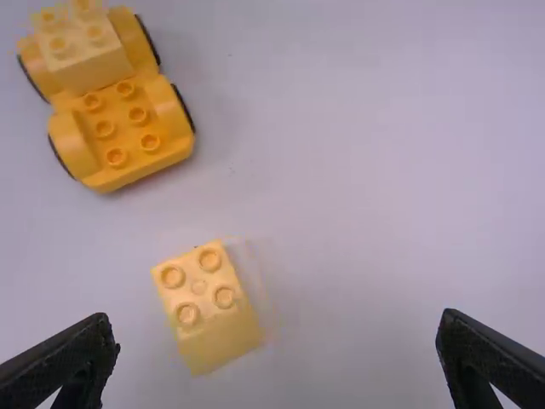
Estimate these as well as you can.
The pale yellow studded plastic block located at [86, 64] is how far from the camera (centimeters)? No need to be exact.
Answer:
14
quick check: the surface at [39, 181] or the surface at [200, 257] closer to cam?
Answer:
surface at [200, 257]
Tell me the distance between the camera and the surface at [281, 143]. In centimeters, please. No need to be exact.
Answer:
18
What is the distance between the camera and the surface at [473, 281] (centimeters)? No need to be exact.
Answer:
16
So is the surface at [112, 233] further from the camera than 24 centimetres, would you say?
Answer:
Nope
